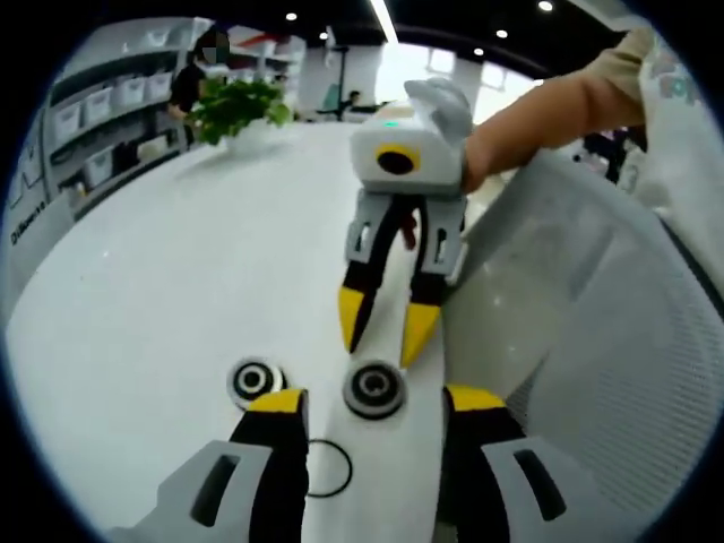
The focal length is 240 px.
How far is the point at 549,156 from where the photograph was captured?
173mm

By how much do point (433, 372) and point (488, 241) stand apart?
0.166 m

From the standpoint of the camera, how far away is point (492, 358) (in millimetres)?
197

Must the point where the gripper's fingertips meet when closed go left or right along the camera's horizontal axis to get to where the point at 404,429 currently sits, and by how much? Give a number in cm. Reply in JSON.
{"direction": "right", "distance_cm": 2.1}

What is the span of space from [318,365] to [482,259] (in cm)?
21.3

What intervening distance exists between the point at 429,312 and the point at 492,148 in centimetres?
18.4

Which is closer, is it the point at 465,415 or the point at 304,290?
the point at 465,415

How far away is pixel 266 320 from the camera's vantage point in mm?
201

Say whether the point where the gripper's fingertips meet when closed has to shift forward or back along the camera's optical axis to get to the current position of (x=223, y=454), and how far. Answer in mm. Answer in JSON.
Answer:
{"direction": "back", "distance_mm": 66}

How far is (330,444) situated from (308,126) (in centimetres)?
161.9

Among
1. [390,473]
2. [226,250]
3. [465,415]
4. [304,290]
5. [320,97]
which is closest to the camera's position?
[465,415]

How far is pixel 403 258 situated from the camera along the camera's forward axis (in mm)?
289

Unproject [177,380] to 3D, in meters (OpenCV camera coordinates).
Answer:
(-0.161, 0.087, 0.139)

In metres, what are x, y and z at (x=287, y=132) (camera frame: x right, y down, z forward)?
(-0.435, -0.767, 1.060)

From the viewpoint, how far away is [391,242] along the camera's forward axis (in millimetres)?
195

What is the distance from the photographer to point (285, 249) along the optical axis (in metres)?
0.282

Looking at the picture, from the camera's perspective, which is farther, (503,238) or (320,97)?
(320,97)

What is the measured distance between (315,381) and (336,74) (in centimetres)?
470.0

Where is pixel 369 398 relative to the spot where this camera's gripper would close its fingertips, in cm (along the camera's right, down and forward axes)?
(-0.4, 2.0, 2.7)

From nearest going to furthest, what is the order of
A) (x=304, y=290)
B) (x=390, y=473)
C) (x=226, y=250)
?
1. (x=390, y=473)
2. (x=304, y=290)
3. (x=226, y=250)

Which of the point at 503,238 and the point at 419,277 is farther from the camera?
the point at 503,238

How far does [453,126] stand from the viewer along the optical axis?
120mm

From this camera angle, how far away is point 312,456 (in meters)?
0.122

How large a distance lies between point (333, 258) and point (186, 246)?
0.226m

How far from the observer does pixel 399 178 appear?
0.149m

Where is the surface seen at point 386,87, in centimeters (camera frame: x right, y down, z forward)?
(30.3, -347.3, 339.6)

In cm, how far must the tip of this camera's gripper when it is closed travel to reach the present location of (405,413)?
5.9
